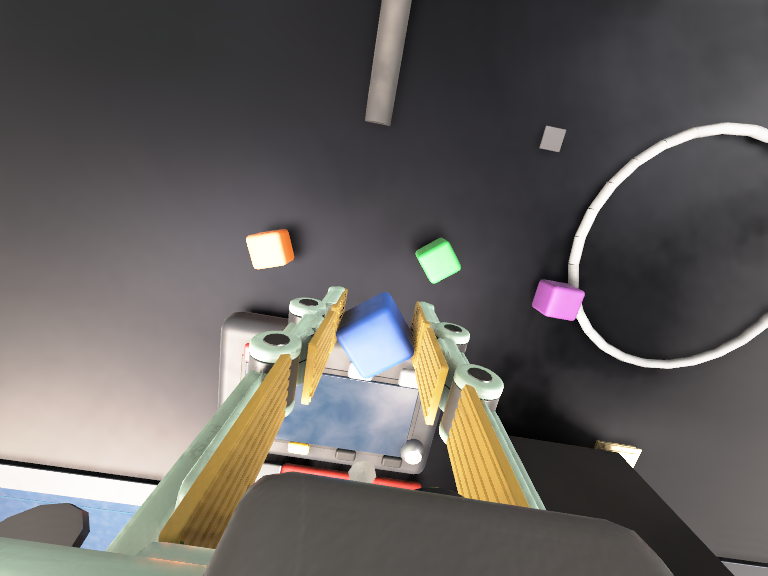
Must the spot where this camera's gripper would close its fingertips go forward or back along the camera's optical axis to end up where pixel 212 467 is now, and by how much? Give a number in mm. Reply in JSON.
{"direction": "back", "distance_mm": 134}

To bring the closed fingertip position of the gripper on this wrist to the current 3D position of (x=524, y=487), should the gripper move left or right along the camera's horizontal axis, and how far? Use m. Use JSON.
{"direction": "right", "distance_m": 0.042}

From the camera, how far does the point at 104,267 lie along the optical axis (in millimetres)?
389

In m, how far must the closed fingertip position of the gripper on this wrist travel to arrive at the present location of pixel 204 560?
0.165

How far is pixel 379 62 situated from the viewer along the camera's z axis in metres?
0.314

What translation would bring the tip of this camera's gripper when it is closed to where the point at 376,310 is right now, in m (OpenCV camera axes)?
(0.000, -0.013, -0.016)

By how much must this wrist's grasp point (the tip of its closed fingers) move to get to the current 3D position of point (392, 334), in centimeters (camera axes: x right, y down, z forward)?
(1.0, 0.2, -1.6)

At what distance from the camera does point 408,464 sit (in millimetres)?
422

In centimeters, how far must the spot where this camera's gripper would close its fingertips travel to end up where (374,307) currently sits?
1.8

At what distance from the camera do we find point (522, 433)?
46.3 cm

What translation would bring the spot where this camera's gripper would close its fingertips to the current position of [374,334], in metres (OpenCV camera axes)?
(-0.002, 0.002, -0.015)

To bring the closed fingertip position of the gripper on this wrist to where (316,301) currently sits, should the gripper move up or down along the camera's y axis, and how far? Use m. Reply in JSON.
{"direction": "up", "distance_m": 0.019}

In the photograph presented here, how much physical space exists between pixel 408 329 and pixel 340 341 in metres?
0.052

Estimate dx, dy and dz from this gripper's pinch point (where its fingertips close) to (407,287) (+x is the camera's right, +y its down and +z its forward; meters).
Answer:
(0.035, -0.027, 0.195)

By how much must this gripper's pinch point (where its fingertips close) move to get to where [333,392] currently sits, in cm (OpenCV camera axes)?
(-6.0, 10.6, 18.2)

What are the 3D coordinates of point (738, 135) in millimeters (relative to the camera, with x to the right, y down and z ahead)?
(411, -177, 351)

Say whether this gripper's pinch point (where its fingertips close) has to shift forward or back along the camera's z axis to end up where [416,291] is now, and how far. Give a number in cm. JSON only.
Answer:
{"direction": "forward", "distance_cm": 19.7}

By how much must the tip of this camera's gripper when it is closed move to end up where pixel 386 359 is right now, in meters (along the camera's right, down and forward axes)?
(0.006, 0.019, -0.011)

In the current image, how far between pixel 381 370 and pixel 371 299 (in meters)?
0.049

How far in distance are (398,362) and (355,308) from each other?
4.9 cm
